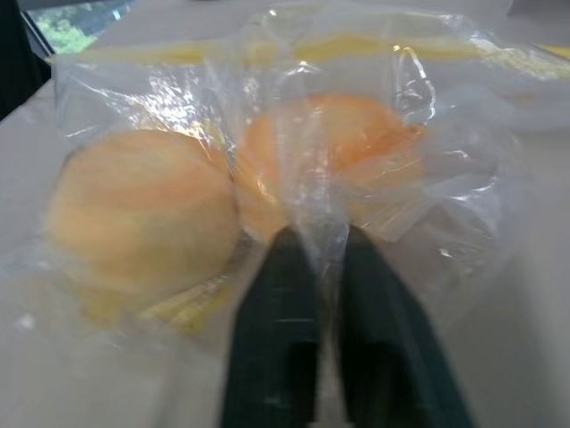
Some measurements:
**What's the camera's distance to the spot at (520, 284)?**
I'd say 0.096 m.

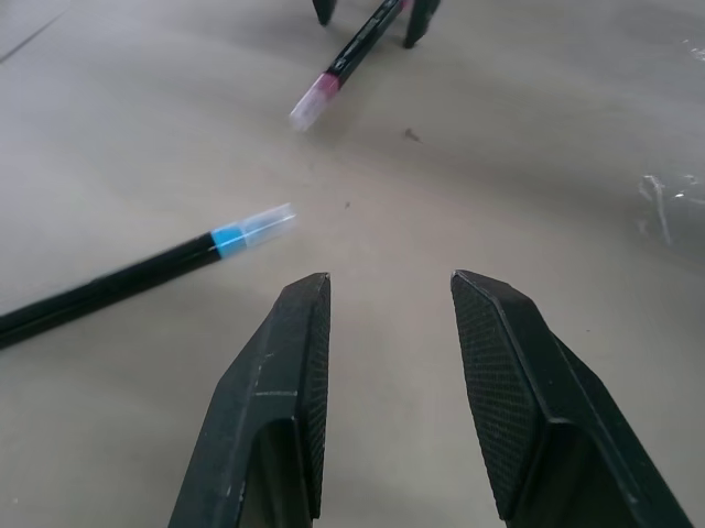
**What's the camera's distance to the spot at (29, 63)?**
I'd say 0.212 m.

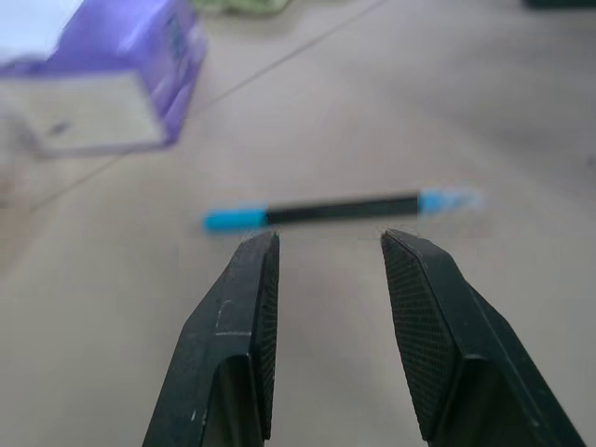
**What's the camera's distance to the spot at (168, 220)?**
I'd say 0.194 m.

